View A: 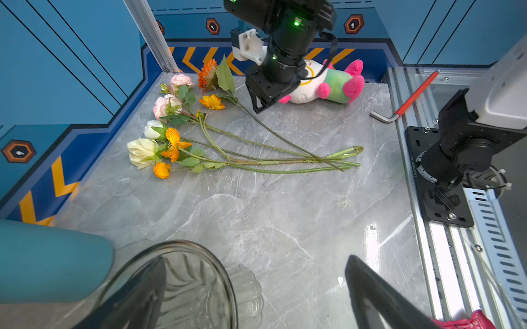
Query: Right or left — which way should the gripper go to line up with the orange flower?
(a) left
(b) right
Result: a
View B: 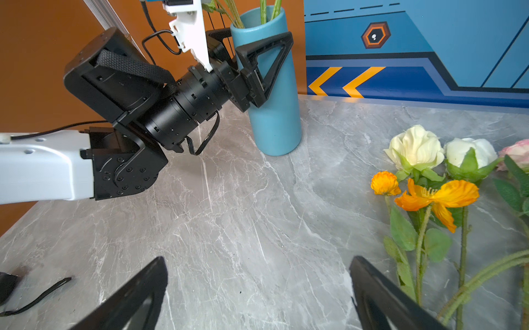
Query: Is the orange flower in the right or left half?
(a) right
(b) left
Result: a
